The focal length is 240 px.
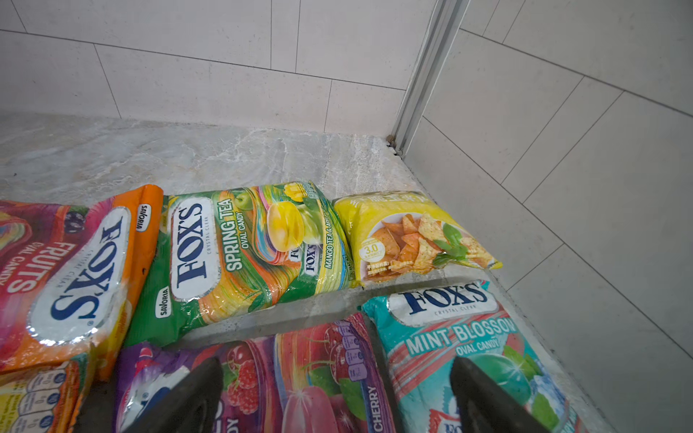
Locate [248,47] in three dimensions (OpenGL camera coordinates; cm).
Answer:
(-11.8, 24.1, -33.7)

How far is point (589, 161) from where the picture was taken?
0.776ft

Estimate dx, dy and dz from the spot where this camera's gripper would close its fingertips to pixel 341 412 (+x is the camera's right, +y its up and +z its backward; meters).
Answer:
(0.005, -0.042, -0.039)

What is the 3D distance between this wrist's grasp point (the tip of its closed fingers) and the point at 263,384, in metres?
0.059

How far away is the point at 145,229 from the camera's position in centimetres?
18.4

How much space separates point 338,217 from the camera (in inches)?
9.47

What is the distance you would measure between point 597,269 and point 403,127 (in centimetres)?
34.4

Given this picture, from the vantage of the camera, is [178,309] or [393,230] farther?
[393,230]

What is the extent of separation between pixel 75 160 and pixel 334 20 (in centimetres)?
35.3

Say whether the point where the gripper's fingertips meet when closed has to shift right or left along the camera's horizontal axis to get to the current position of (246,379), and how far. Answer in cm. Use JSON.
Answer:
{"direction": "left", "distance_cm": 4.6}

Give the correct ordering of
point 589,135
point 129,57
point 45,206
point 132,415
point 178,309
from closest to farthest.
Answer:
point 132,415, point 178,309, point 45,206, point 589,135, point 129,57

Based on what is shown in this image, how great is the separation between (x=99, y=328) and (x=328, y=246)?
0.150m

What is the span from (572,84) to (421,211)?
0.200 m

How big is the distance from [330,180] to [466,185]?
0.211 metres

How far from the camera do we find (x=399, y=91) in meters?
0.435

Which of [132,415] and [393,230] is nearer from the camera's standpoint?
[132,415]

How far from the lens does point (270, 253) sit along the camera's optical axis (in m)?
0.194

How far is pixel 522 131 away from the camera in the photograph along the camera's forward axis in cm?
29.2

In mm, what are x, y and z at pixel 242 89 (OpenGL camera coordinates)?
(-140, 205, -370)

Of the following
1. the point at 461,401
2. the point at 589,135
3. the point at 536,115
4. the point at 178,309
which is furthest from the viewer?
the point at 536,115

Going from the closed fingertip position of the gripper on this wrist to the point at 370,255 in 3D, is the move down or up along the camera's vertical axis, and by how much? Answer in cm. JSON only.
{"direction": "up", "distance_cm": 3.4}

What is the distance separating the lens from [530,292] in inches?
11.56

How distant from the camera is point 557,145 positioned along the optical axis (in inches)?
10.23

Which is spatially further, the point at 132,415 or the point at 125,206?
the point at 125,206

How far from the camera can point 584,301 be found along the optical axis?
0.806ft

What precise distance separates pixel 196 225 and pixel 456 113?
0.392m

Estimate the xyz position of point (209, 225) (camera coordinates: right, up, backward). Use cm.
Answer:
(-10.0, 0.6, -19.6)
